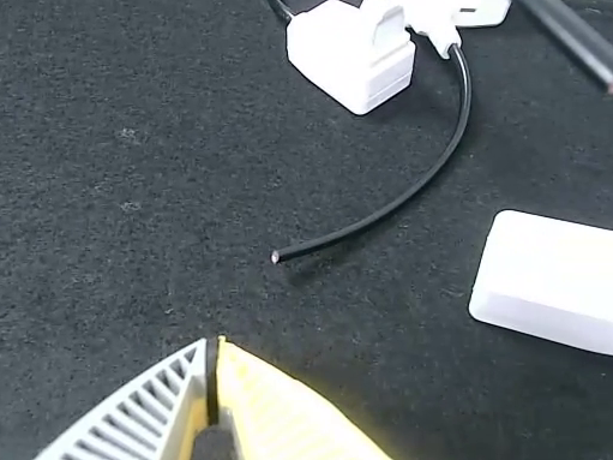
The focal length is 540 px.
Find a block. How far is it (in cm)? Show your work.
Pixel: (559, 281)
Opposite edges: (550, 340), (575, 224)
Size in pixels = √((575 − 550)² + (340 − 224)²) = 119 px
Actual size ≈ 3.2 cm
Distance from the camera = focal length × actual size / size in pixels = 540 × 3.2 / 119 = 14.5 cm
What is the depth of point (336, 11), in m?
0.213
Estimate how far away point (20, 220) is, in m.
0.193
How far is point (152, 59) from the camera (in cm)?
24.2
